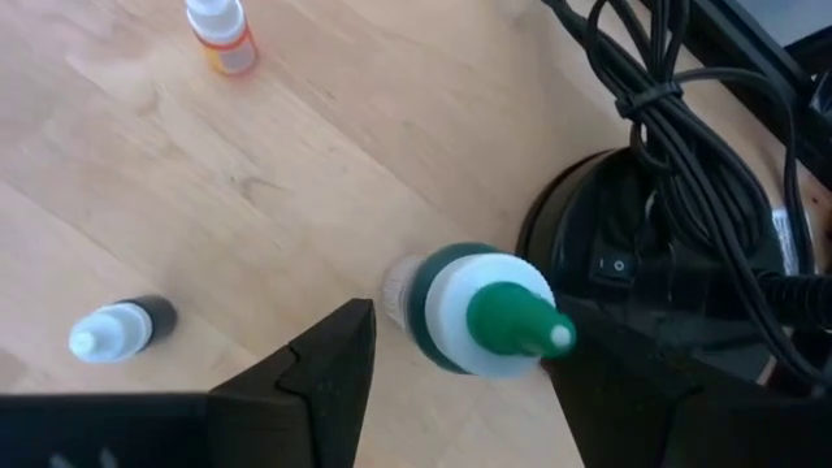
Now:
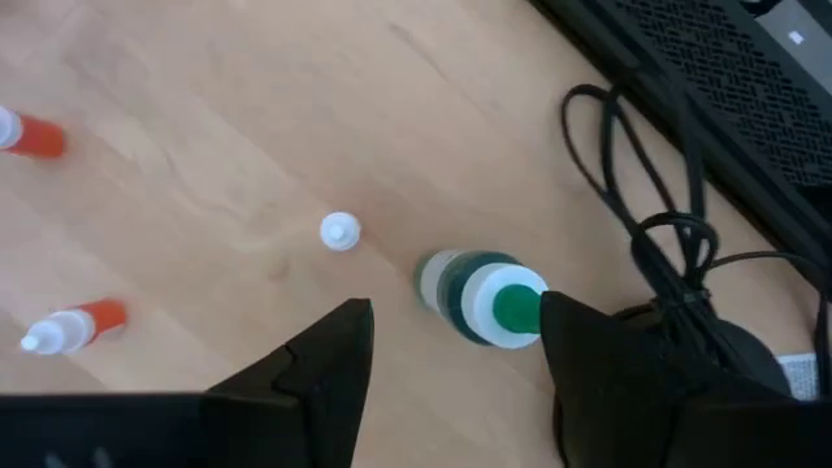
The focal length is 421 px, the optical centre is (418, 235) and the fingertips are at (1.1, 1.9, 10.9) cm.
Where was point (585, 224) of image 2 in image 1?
[533, 62]
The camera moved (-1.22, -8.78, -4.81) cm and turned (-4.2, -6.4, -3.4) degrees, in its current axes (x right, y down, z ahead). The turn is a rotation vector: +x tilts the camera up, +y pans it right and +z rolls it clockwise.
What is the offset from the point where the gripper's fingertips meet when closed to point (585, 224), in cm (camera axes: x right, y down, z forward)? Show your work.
In image 1: (533, 62)
Lens distortion: small
Without the rotation = (533, 62) rotated by (4.2, 6.4, 3.4) degrees = (602, 26)
Shift in y = 26 − 224 = -198 px
Pixels from centre = 26 − 235 = -209 px
Depth = (focal length × move down − pixels from centre × move ahead) ÷ shift = (421 × (-8.78) − (-209) × (-4.81)) ÷ (-198) = (-3696.38 − 1005.29) ÷ (-198) = -4701.67 ÷ (-198) = 23.7 cm
Right of the camera = (x − centre x) × depth ÷ focal length = (585 − 418) × 23.7 ÷ 421 = 9.4 cm
Down from the camera = (y − centre y) × depth ÷ focal length = (224 − 235) × 23.7 ÷ 421 = -0.6 cm
From the fingertips = (right, down, depth) − fingertips = (9.4, -0.6, 23.7) − (1.1, 1.9, 10.9) = (8.3, -2.5, 12.8) cm
Between the fingers? no
